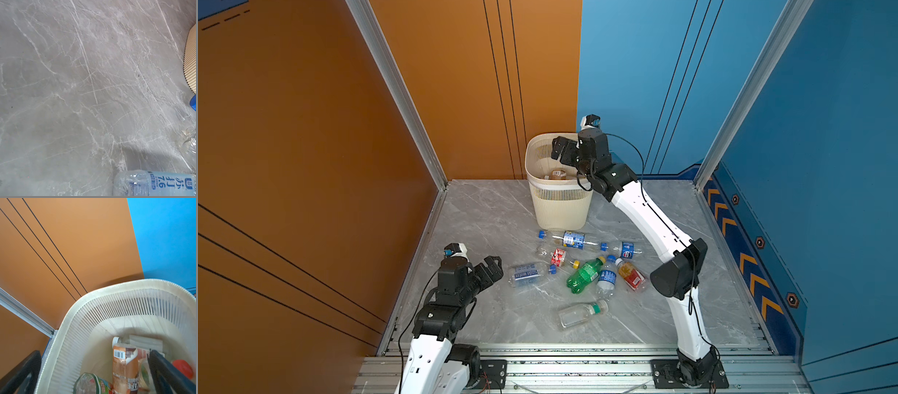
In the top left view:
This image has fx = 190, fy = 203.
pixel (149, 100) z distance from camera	31.2 centimeters.
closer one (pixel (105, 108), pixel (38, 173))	Pixel (38, 173).
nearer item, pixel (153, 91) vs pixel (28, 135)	Pixel (28, 135).
